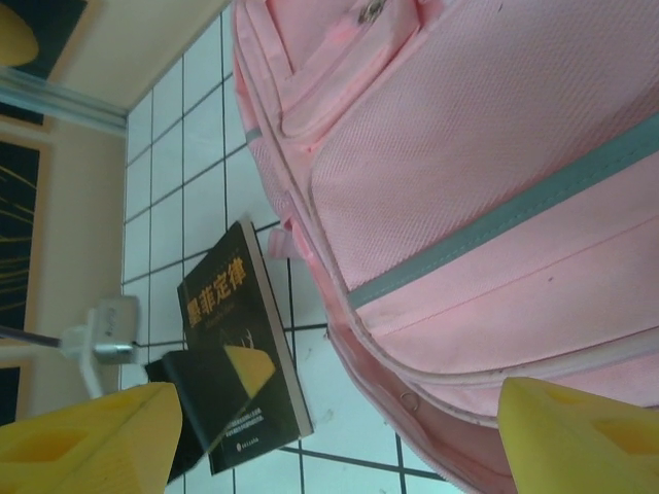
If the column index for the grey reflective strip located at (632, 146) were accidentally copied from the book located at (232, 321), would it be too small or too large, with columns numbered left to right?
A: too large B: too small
B: too small
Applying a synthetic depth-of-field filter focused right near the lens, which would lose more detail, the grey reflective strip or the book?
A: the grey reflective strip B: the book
B: the book
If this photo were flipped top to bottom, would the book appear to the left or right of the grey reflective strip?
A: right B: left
B: left
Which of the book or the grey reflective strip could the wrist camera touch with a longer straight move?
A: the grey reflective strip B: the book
B: the book
